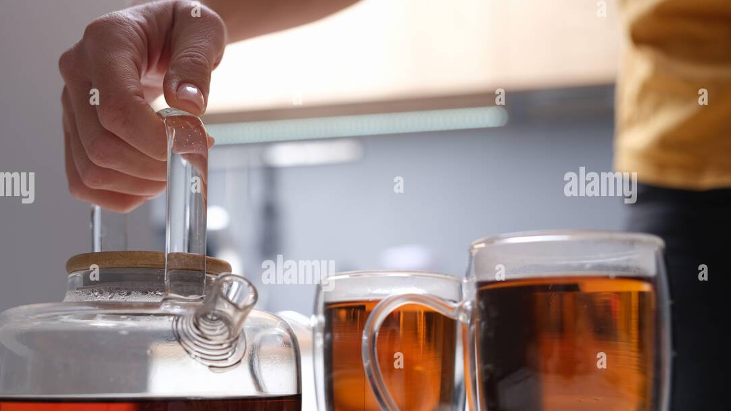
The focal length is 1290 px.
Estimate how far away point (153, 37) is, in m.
0.674
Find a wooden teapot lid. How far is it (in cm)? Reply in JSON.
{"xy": [143, 261], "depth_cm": 56.1}
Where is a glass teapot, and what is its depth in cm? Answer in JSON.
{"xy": [143, 376], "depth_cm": 52.1}
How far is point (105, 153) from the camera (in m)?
0.680
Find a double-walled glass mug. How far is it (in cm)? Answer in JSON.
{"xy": [555, 374], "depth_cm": 48.5}
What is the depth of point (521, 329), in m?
0.492
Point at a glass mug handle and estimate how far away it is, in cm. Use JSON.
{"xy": [387, 396], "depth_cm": 52.0}
